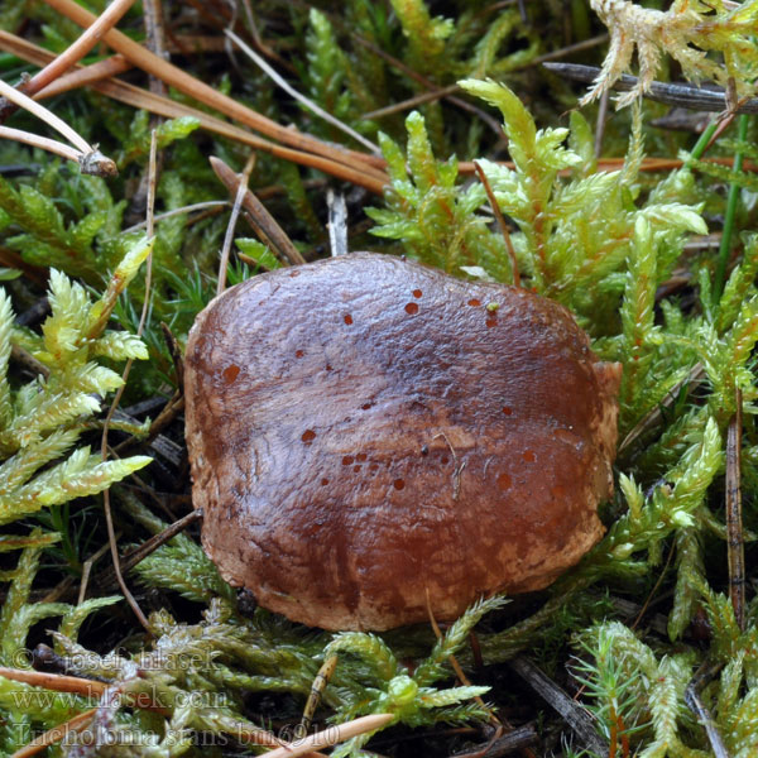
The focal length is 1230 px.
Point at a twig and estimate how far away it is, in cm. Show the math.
Position in the image: (115, 406)
Edges: (145, 629), (153, 129)
Apparent size = sqrt((153 - 145)^2 + (629 - 129)^2) = 500 px
Actual size: about 7.1 cm
Depth = focal length * actual size / apparent size = 1230 * 7.1 / 500 = 17.5 cm
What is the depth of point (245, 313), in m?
0.167
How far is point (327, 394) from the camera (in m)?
0.160
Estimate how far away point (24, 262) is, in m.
0.212
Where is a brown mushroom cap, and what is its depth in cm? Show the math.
Position in the image: (394, 439)
Edges: (190, 427), (610, 454)
Apparent size = sqrt((610 - 190)^2 + (454 - 427)^2) = 421 px
Actual size: about 5.5 cm
Depth = focal length * actual size / apparent size = 1230 * 5.5 / 421 = 16.1 cm
